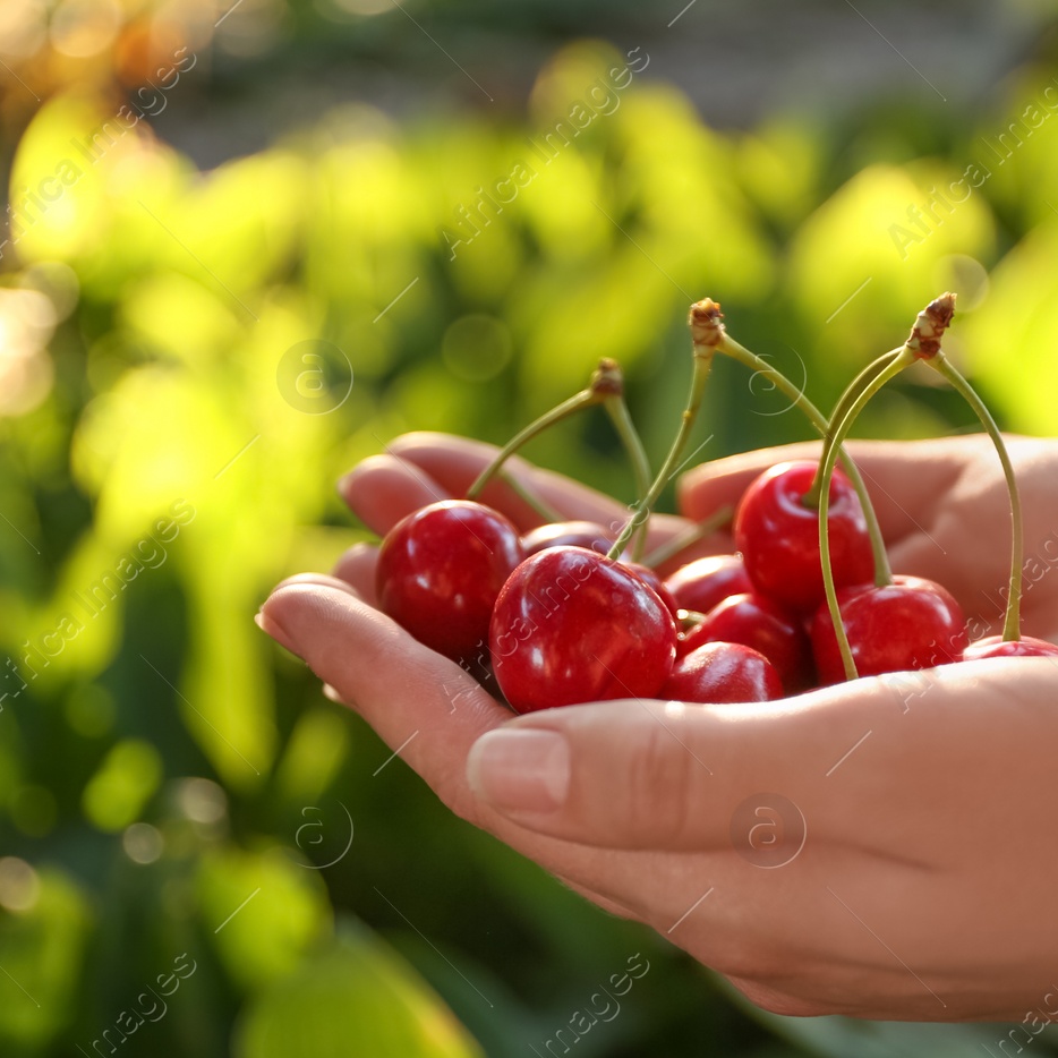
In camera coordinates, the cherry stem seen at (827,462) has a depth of 29.1 cm.
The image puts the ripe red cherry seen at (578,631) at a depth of 28.2 cm.
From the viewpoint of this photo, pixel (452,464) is 36.6 cm away.
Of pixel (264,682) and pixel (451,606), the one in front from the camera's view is pixel (451,606).
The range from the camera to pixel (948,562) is 36.2 cm.
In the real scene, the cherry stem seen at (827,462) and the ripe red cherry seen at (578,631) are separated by 4.4 cm, point to point.
